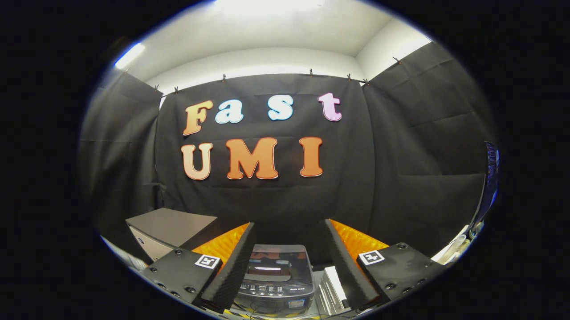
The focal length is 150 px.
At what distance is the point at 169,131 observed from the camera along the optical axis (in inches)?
40.12

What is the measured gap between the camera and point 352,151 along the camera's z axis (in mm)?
1091

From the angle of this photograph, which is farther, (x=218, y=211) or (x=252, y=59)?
(x=252, y=59)

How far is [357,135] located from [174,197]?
1704 mm

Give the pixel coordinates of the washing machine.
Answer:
[277,275]

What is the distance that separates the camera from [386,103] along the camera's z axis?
3.326 feet

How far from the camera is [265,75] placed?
115.2 centimetres

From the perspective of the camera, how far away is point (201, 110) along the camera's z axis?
3.487 ft

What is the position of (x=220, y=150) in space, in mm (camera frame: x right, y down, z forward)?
(-504, -128, 1007)

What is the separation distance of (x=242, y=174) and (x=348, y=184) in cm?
80.5

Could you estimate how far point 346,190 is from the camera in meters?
1.065

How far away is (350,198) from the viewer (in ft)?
3.490

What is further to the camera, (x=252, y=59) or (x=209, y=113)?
(x=252, y=59)

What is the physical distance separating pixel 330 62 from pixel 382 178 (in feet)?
5.428

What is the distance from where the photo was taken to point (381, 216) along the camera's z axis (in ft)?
3.377

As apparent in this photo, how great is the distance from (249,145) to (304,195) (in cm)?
57.4

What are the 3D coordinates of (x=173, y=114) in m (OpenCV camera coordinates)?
(-1.138, -0.584, 1.037)
